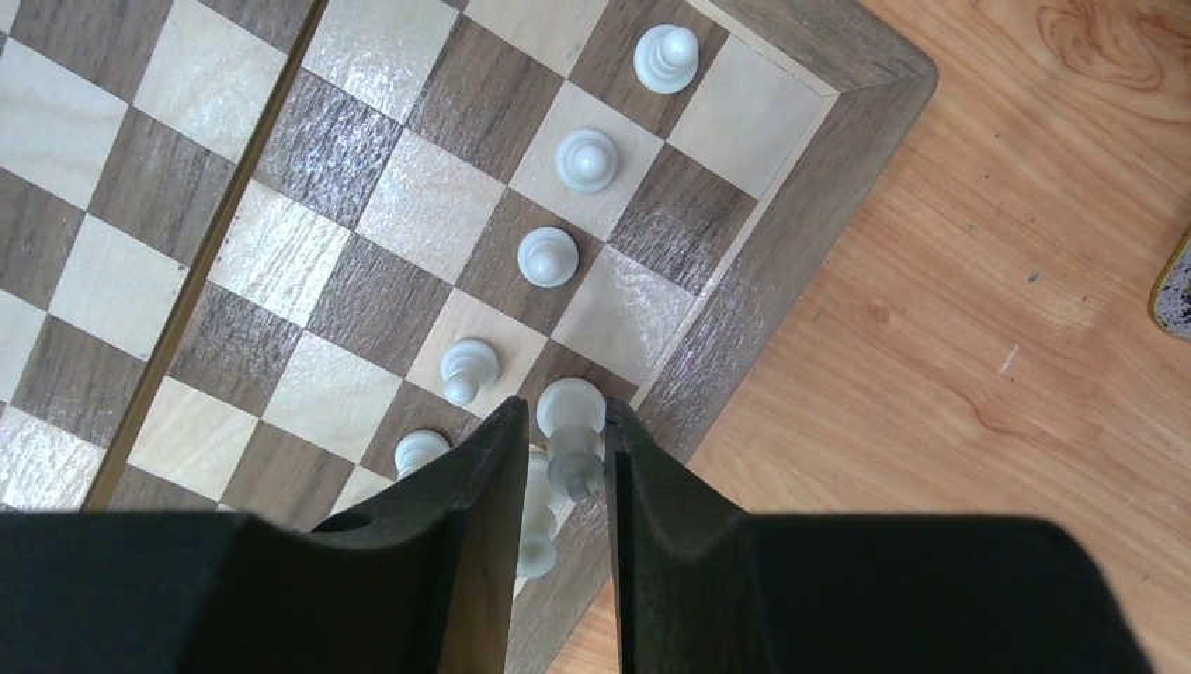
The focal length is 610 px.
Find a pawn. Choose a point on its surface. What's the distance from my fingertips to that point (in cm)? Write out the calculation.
Where the fingertips would meet: pixel (565, 413), depth ≈ 14.9 cm
Pawn: pixel (667, 48), depth ≈ 14.4 cm
Forward = object depth - fingertip depth = 14.4 - 14.9 = -0.5 cm
Right of the fingertips ≈ 2.5 cm
Down from the fingertips ≈ -8.8 cm
Total distance = √(forward² + right² + down²) = √((-0.5)² + 2.5² + (-8.8)²) = 9.2 cm
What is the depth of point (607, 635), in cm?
22.5
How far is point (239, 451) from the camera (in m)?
0.172
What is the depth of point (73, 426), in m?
0.168
